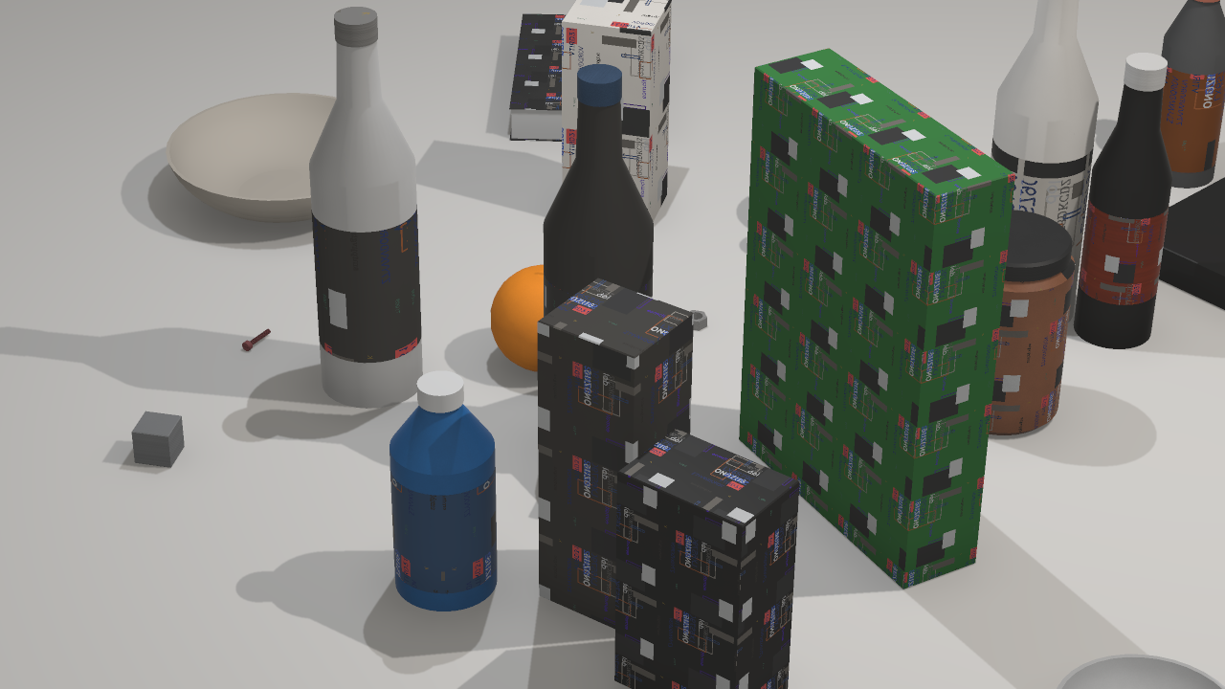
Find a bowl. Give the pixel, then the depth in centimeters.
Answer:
(252, 155), 226.7 centimeters

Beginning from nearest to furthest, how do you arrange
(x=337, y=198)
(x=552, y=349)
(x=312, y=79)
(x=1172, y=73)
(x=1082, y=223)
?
1. (x=552, y=349)
2. (x=337, y=198)
3. (x=1082, y=223)
4. (x=1172, y=73)
5. (x=312, y=79)

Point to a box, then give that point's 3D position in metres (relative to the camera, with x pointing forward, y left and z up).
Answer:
(872, 311), at (1.712, -0.169, 0.021)

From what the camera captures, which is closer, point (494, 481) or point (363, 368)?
point (494, 481)

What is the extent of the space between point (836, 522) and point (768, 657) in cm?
20.6

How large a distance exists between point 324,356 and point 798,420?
1.194 feet

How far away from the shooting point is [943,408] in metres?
1.706

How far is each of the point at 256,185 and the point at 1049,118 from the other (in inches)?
27.03

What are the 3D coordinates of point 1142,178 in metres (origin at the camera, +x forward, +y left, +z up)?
(1.958, -0.393, 0.123)

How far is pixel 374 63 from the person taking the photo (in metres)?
1.837

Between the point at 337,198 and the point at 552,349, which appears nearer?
the point at 552,349

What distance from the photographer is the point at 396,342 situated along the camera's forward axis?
193.1 cm

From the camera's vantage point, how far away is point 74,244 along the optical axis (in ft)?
7.070

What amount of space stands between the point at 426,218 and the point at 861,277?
1.909 feet

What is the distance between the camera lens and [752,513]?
1.565 meters

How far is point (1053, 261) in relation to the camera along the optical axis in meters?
1.859

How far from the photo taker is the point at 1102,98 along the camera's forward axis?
239.8 cm

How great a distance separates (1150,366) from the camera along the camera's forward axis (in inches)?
79.21

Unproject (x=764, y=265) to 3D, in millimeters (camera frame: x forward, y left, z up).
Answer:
(1821, -105, 55)
